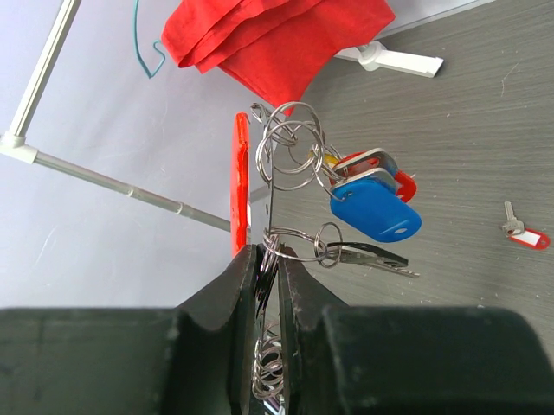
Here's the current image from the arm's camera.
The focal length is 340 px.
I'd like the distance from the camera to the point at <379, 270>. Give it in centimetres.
59.6
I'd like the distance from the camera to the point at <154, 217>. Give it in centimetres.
83.1
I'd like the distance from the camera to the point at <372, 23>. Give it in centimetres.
60.4
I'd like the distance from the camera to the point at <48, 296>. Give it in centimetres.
72.2
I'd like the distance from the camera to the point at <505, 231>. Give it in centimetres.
46.5
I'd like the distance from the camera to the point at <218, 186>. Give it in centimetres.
92.2
